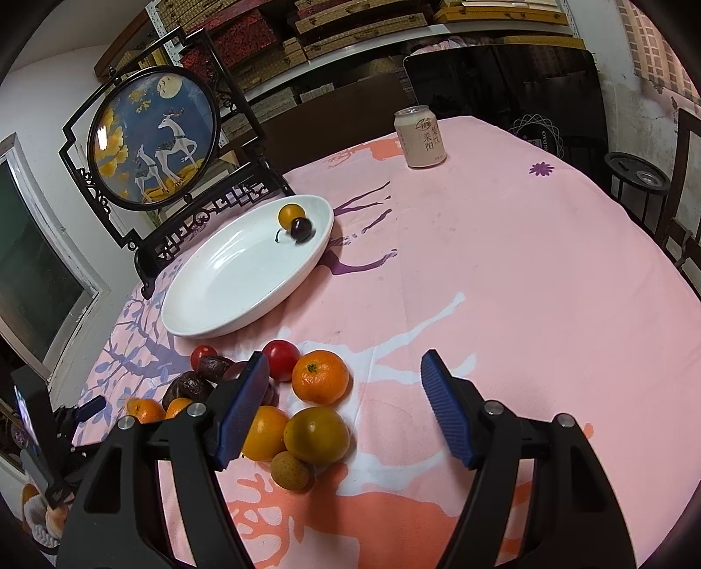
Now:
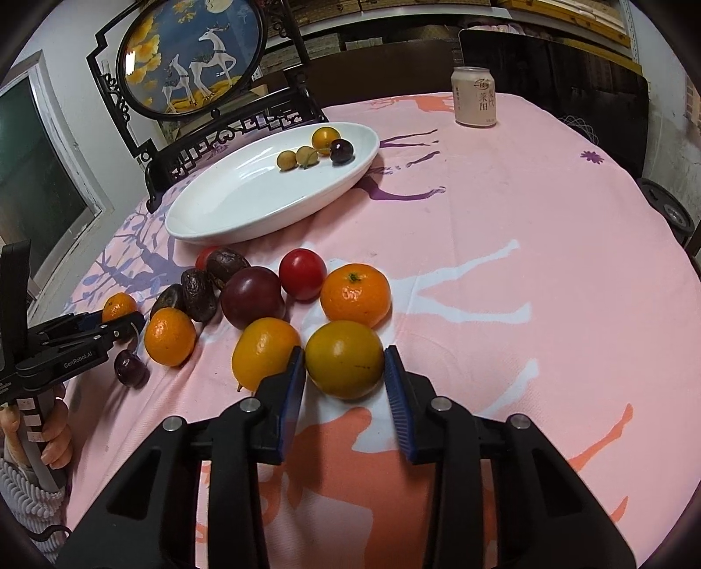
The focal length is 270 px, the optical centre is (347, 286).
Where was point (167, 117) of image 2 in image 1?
[145, 207]
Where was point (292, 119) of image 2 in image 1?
[260, 192]
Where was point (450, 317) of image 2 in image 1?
[403, 380]
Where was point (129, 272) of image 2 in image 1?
[138, 361]
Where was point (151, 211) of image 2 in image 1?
[147, 298]
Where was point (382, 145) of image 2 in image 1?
[339, 212]
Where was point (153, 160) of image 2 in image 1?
[139, 249]
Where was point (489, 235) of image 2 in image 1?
[437, 293]
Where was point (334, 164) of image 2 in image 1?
[297, 244]
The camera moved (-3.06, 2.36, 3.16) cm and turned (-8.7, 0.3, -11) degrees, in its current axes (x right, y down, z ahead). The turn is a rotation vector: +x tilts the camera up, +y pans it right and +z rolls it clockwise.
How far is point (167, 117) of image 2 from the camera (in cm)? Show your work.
Match in image 1: (145, 207)
Lens distortion: too large to triangulate
Depth ≈ 35.6 cm
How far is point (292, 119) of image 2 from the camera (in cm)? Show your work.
Match in image 1: (260, 192)
Lens distortion: too large to triangulate
Depth ≈ 45.3 cm
